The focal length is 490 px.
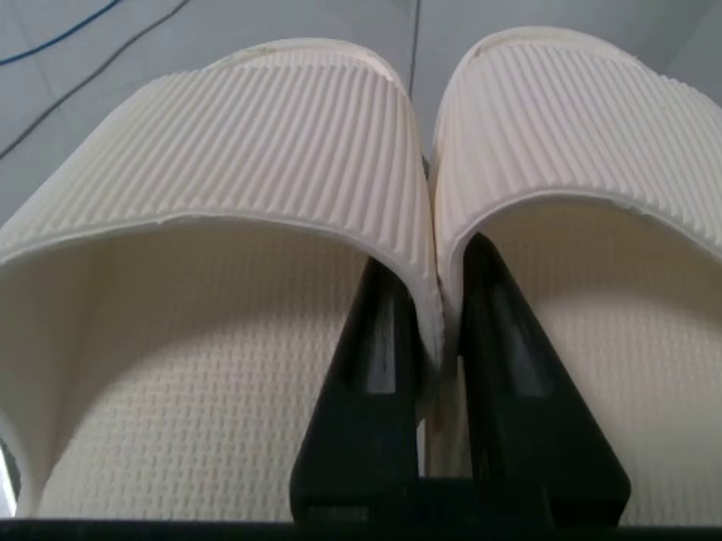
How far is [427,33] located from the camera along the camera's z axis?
1.676 feet

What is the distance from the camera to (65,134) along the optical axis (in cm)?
89.5

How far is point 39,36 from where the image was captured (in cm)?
98.2

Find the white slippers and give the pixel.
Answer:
(220, 226)

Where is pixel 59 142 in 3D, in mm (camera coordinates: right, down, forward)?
(-525, -225, 892)

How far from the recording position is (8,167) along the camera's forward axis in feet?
2.914

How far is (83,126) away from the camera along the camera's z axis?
2.971ft

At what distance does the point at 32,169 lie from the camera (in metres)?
0.880

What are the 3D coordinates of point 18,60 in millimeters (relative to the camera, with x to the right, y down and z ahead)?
(-642, -396, 965)

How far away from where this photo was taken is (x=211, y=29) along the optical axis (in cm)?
92.9

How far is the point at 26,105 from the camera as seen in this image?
924mm
